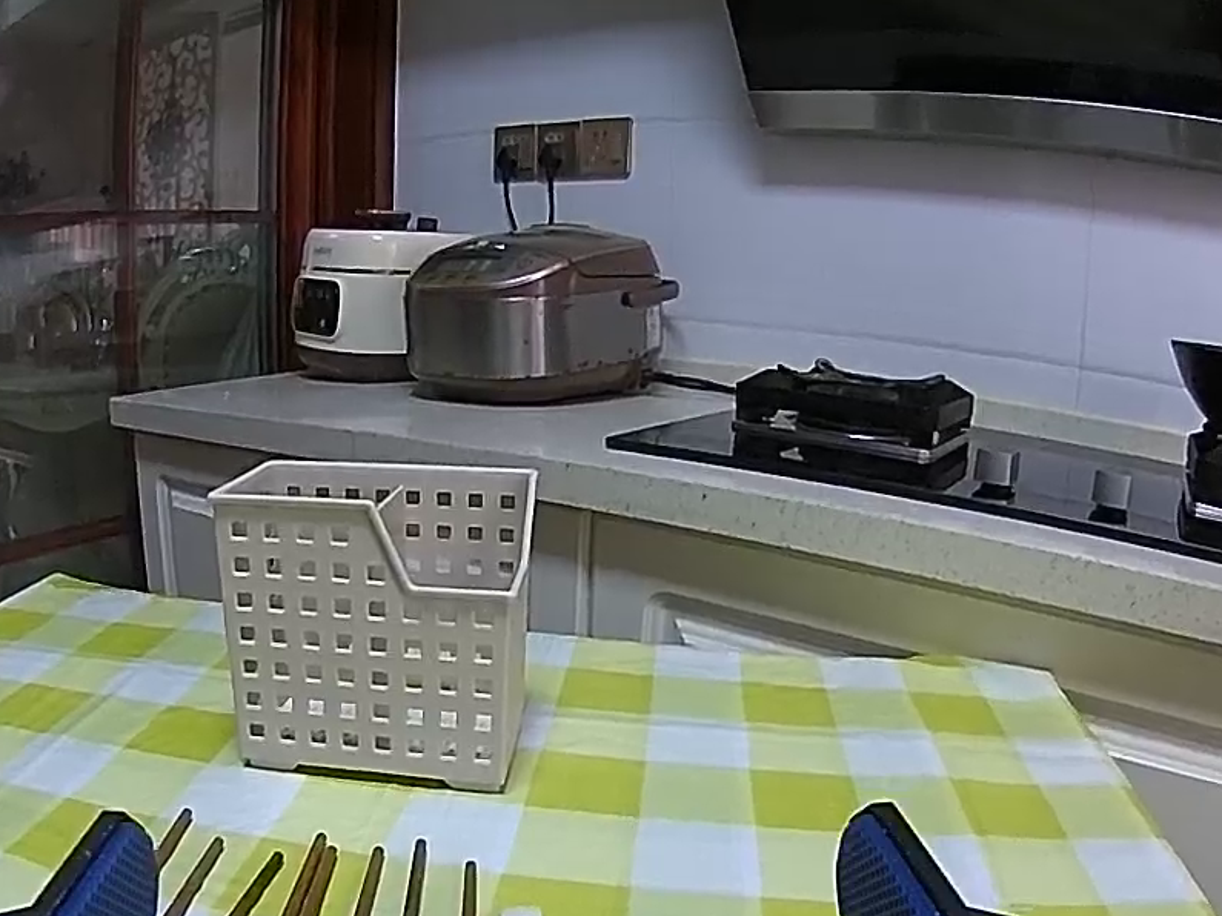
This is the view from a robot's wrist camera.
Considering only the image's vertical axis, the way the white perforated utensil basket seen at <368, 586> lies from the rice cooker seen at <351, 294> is down.
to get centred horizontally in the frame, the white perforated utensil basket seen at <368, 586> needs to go right.
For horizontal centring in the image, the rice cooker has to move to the right.
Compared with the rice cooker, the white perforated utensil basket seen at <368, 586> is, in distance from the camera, closer.
